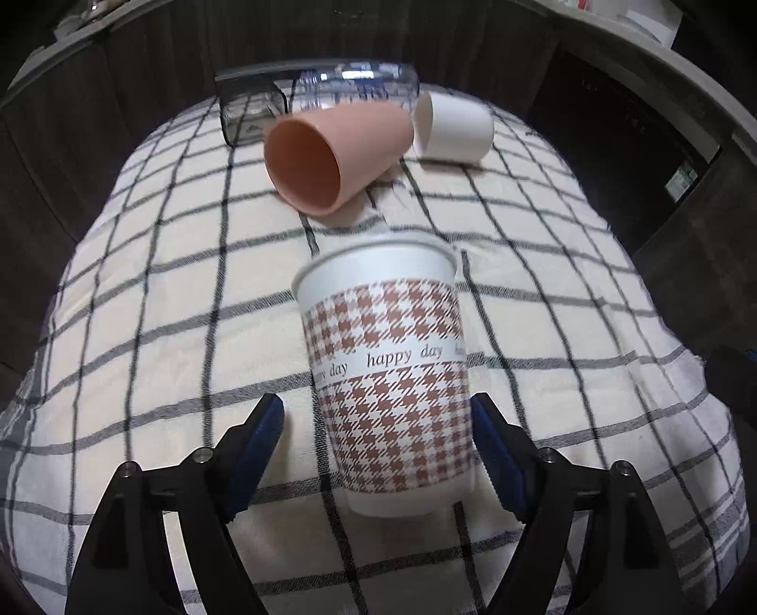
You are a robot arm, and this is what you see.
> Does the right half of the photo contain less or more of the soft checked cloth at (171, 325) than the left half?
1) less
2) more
1) less
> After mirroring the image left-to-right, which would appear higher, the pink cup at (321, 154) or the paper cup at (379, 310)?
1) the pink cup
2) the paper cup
1) the pink cup
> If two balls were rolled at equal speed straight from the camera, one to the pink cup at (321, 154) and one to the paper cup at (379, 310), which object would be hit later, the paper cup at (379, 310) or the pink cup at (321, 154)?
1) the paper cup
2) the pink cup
2) the pink cup
